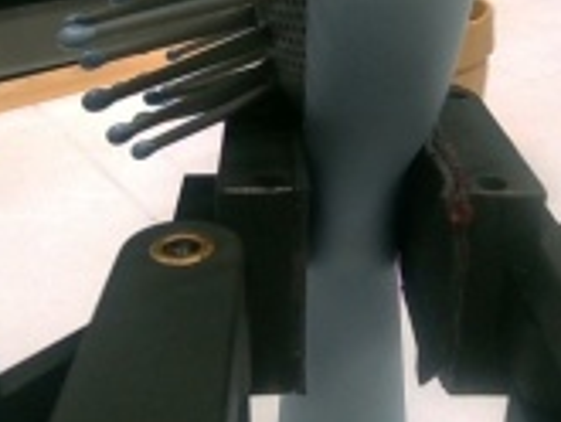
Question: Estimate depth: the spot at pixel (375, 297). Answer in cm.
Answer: roughly 9.9 cm

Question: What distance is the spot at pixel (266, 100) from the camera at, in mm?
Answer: roughly 105 mm

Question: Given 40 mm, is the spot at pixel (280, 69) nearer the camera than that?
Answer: no

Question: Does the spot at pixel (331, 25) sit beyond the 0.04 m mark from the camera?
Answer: yes

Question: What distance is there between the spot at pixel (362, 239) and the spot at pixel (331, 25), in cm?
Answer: roughly 3.0 cm

